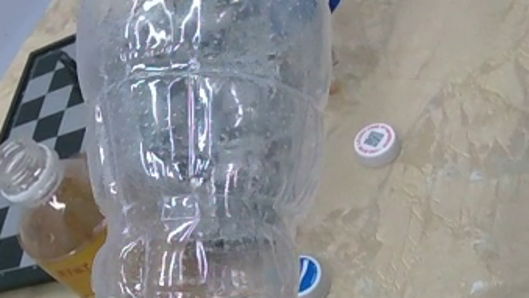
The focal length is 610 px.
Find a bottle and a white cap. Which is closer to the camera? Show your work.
Bottle: at (205, 21), depth ≈ 11.3 cm
White cap: at (378, 141), depth ≈ 41.0 cm
Comparison: 11.3 < 41.0
Closer: bottle
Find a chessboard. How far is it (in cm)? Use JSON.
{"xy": [49, 111], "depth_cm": 60.5}
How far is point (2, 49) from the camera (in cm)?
78.1
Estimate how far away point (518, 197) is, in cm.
35.4
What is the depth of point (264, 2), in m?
0.116
